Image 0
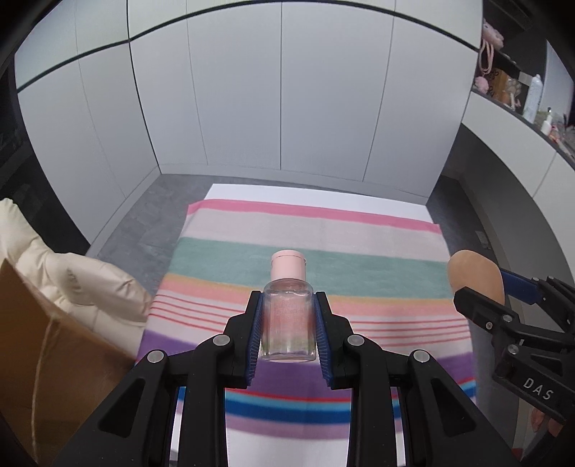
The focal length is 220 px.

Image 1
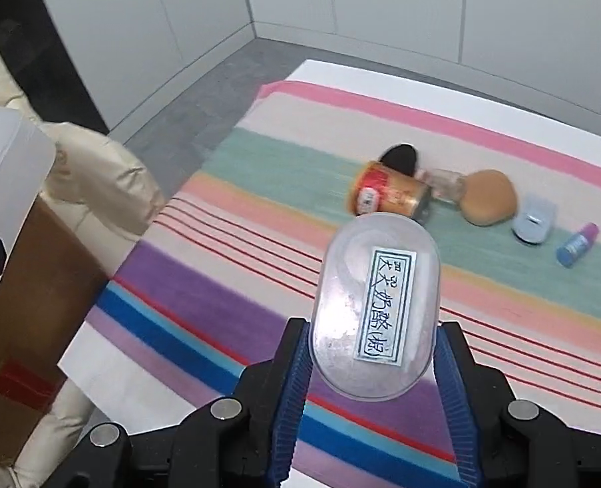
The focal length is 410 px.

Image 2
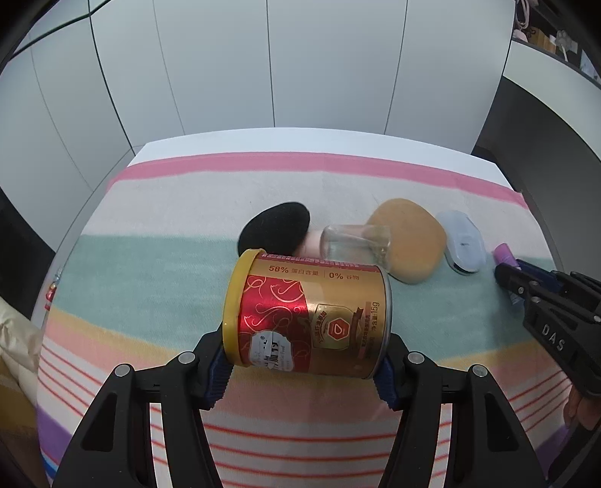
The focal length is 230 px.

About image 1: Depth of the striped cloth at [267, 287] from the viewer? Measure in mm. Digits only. 381
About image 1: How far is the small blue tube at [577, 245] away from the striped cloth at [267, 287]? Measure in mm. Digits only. 295
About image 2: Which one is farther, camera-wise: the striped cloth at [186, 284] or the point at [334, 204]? point at [334, 204]
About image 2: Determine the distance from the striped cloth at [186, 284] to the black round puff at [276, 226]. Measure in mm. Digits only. 74
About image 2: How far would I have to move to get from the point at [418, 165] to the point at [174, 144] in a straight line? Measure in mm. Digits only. 301
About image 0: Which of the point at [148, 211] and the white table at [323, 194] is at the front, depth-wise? white table at [323, 194]
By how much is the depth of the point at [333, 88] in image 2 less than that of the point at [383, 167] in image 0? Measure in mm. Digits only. 321
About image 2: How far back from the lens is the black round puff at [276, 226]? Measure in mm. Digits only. 136
